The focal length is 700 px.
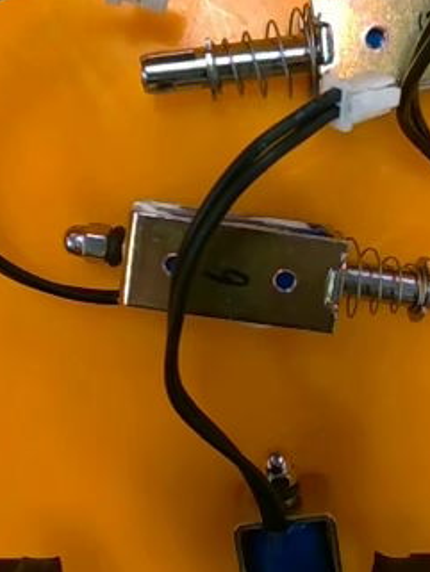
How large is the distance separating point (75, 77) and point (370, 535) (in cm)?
8.9

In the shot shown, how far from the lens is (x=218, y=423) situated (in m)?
0.12

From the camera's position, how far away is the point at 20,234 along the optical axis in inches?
4.40

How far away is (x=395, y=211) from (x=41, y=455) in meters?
0.07

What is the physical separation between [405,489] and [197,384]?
39mm

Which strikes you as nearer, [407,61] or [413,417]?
[407,61]

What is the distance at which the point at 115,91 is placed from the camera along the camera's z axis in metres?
0.11

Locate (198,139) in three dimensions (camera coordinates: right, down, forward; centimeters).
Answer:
(-0.2, -2.3, 10.8)

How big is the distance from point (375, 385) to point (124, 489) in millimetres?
45

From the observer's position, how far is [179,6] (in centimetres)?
10.4

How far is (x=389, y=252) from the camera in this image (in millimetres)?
110

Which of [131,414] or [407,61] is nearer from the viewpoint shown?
[407,61]

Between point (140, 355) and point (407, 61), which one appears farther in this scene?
point (140, 355)

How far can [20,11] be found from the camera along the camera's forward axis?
0.345ft

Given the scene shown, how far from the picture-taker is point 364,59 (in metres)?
0.09

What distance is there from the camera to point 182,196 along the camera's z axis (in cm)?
10.9

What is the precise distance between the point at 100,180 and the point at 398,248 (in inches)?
1.89

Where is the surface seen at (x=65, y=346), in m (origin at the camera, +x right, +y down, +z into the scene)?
(-0.024, 0.010, 0.116)

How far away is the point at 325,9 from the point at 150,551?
0.300 feet

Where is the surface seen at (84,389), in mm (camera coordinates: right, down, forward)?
(-21, 17, 117)

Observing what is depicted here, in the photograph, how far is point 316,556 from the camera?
0.352ft
